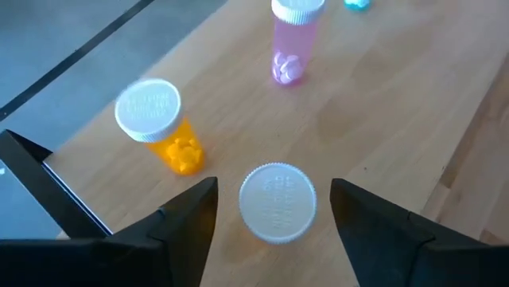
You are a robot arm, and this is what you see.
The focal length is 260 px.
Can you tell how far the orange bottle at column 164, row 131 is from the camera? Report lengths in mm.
101 millimetres or so.
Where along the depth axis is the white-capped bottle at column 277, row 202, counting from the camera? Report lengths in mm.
Roughly 85 millimetres.
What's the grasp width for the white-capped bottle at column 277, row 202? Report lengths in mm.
I'd say 25 millimetres.
